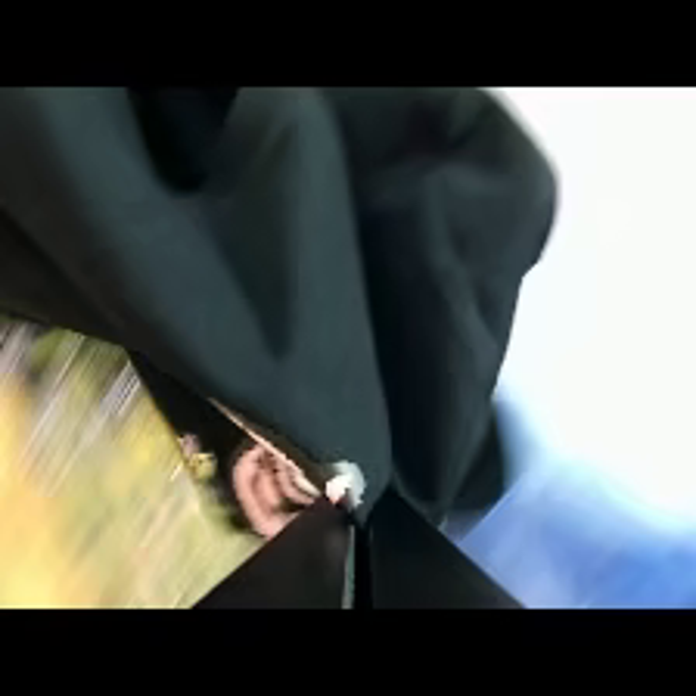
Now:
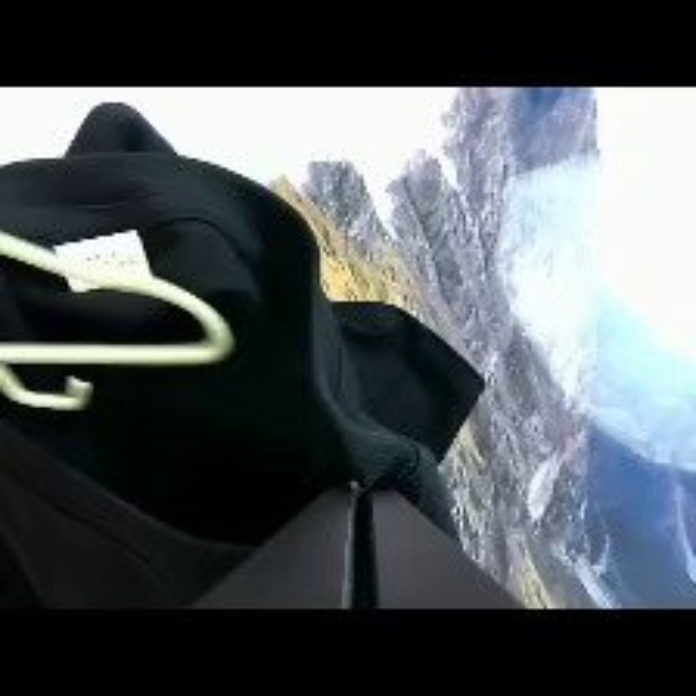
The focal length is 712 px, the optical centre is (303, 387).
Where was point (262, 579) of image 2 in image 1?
on the gripper
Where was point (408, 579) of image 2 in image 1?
on the gripper
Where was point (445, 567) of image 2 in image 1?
on the gripper
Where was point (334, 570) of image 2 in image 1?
on the gripper
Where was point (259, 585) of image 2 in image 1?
on the gripper
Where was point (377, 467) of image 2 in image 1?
moved
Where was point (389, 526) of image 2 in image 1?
on the gripper
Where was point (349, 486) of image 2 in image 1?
on the gripper
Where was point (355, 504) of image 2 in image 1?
on the gripper
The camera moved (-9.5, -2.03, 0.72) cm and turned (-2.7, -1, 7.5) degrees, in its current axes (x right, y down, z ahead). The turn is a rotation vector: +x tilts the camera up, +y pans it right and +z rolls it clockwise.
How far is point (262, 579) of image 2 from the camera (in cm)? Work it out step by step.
Match in image 1: it moves with the camera, so can't triangulate
Estimated depth: about 11.0 cm
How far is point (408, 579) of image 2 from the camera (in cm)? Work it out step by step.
Match in image 1: it moves with the camera, so can't triangulate
Estimated depth: about 11.2 cm
